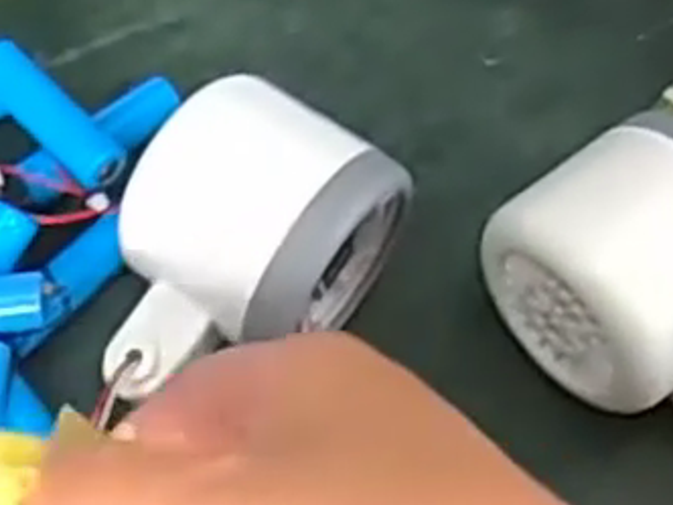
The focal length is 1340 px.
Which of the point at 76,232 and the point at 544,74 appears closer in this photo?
the point at 76,232

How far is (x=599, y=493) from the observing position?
0.356 metres

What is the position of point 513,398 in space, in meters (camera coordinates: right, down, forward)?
(0.047, 0.039, 0.368)

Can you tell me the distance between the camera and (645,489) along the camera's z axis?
35.2 cm

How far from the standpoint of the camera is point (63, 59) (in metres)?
0.391

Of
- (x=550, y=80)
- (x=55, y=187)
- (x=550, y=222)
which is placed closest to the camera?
(x=550, y=222)

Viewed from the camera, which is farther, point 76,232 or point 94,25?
point 94,25

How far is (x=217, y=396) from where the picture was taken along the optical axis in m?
0.292

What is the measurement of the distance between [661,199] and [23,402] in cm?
16.0

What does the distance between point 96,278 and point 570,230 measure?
12.0 cm

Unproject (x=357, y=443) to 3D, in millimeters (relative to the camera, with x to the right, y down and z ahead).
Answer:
(4, 35, 253)

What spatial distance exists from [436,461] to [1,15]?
22.4 centimetres

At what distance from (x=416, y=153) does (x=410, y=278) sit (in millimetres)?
36

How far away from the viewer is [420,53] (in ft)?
1.309

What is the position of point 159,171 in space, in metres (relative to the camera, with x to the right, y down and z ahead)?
(-0.043, -0.020, 0.323)

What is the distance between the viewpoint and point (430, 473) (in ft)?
0.812

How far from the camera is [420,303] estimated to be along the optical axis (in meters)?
0.376

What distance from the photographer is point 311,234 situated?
1.012 ft

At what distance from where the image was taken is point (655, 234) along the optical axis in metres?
0.309

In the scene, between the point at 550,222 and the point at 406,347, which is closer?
the point at 550,222

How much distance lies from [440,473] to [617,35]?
203 mm

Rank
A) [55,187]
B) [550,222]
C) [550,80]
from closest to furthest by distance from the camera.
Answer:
[550,222]
[55,187]
[550,80]

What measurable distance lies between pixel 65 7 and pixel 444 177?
12.8cm
